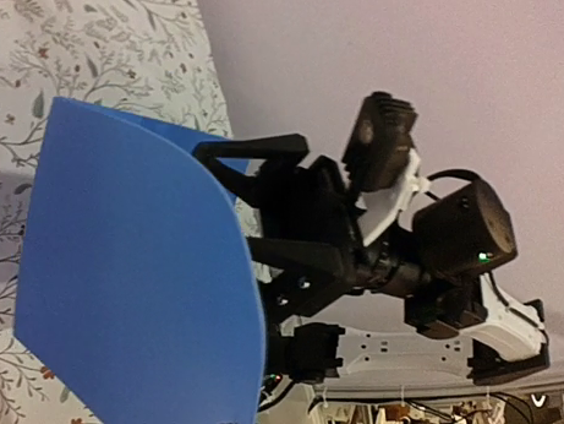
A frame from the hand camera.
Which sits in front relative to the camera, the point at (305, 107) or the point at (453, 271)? point at (453, 271)
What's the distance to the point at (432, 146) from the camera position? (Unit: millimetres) 676
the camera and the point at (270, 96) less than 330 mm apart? No.
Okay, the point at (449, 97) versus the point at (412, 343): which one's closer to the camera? point at (412, 343)
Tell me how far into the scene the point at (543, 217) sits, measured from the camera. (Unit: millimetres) 644
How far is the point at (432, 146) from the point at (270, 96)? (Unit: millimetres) 296
